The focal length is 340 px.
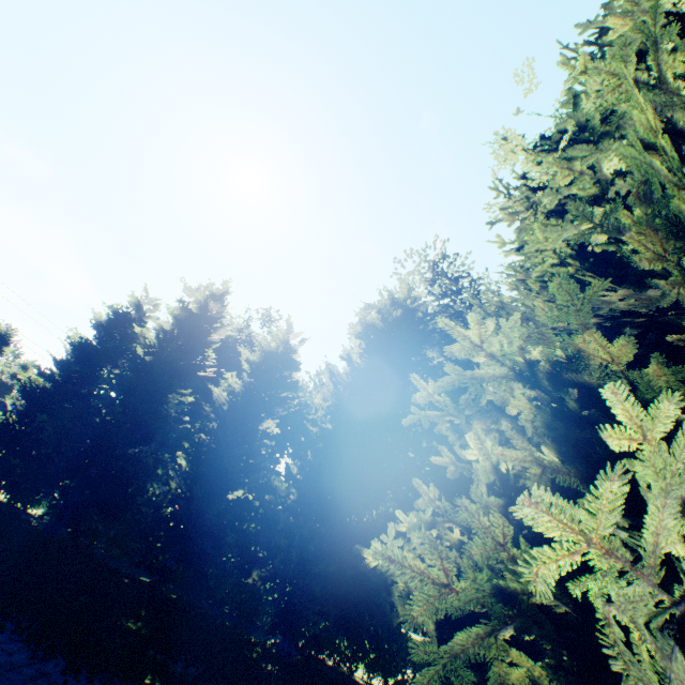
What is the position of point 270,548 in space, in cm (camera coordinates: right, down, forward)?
(-231, 658, 1094)

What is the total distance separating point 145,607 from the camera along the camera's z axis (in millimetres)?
10367

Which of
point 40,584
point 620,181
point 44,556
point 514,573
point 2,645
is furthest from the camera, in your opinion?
point 44,556

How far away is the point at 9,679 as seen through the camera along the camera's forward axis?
5.12 m

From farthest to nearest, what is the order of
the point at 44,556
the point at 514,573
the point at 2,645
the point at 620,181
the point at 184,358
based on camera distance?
1. the point at 184,358
2. the point at 44,556
3. the point at 620,181
4. the point at 2,645
5. the point at 514,573

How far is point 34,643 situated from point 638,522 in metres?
9.80

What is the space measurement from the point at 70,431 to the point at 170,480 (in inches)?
195

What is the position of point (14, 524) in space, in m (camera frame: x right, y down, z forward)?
(-12.56, 6.98, 13.11)

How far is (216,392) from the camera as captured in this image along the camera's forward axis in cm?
1588

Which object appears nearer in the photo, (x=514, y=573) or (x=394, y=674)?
(x=514, y=573)

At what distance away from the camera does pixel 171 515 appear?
13.0 meters

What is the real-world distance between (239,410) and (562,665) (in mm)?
13773

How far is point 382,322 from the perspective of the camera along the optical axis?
656 inches

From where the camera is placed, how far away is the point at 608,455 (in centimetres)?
427

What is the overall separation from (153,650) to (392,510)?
17.2 meters

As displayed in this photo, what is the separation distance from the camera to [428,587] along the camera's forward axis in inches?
136

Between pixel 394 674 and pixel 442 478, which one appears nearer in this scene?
pixel 442 478

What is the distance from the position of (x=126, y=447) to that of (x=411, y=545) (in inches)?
576

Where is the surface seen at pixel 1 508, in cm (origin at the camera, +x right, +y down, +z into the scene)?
(-1473, 719, 1480)

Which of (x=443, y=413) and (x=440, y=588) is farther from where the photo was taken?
(x=443, y=413)

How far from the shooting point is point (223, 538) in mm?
12625

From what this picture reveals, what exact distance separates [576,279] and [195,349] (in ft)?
54.7

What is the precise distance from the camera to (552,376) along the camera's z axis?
15.5 ft
